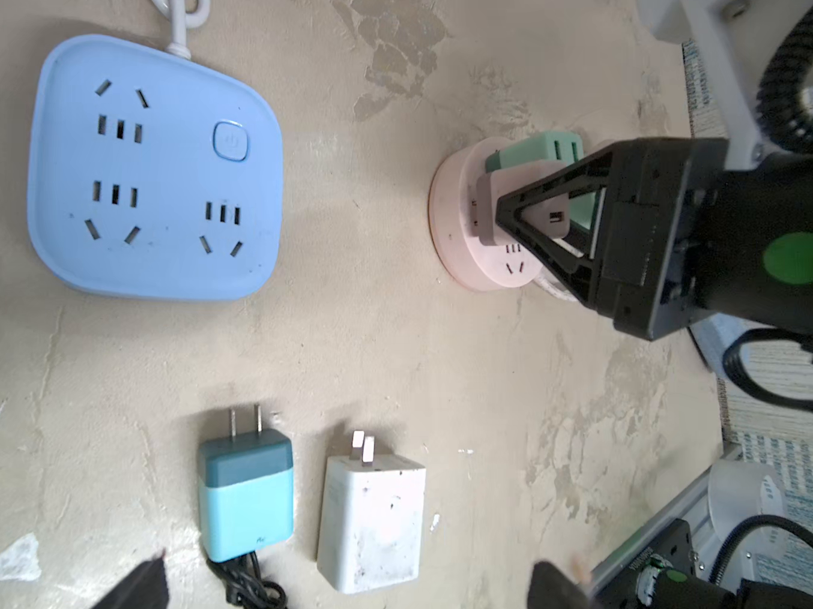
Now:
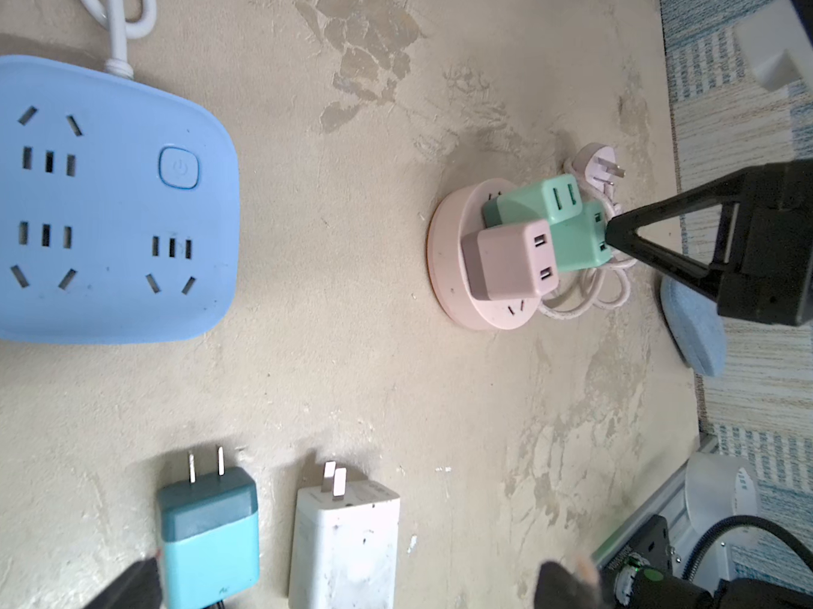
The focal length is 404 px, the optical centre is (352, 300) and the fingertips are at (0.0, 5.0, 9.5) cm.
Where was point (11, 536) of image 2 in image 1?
[69, 474]
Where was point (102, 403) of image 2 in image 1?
[153, 359]
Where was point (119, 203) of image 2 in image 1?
[178, 170]
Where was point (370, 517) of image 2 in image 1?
[398, 483]
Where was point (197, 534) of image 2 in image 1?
[237, 482]
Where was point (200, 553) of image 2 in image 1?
[240, 501]
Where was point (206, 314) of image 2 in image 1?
[251, 276]
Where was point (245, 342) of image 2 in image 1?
[282, 312]
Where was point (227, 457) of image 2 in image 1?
[264, 418]
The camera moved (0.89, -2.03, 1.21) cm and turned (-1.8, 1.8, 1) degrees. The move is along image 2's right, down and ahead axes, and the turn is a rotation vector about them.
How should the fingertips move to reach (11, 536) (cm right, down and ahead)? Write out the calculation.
In image 1: (69, 474)
Lens distortion: small
With the camera's turn undone = (69, 474) rotated by (1.8, -1.8, -1) degrees = (57, 468)
Disparity in y = 468 - 536 = -68 px
Pixels from centre = 468 - 300 = 168 px
Depth = (focal length * move down - pixels from centre * move ahead) / disparity = (404 * (-2.03) - 168 * 1.21) / (-68) = (-820.12 - 203.28) / (-68) = -1023.4 / (-68) = 15.0 cm
Right of the camera ~ -12.7 cm
Down from the camera ~ 8.2 cm
Offset = (right, down, depth) - fingertips = (-12.7, 8.2, 15.0) - (0.0, 5.0, 9.5) = (-12.7, 3.2, 5.5) cm
Would the fingertips close on that exact spot? no
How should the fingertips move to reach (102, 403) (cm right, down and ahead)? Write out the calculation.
In image 1: (153, 359)
Lens distortion: small
With the camera's turn undone = (153, 359) rotated by (1.8, -1.8, -1) degrees = (139, 351)
Disparity in y = 351 - 403 = -52 px
Pixels from centre = 351 - 300 = 51 px
Depth = (focal length * move down - pixels from centre * move ahead) / disparity = (404 * (-2.03) - 51 * 1.21) / (-52) = (-820.12 - 61.71) / (-52) = -881.83 / (-52) = 17.0 cm
Right of the camera ~ -10.5 cm
Down from the camera ~ 4.1 cm
Offset = (right, down, depth) - fingertips = (-10.5, 4.1, 17.0) - (0.0, 5.0, 9.5) = (-10.5, -0.9, 7.5) cm
Would the fingertips close on that exact spot? no
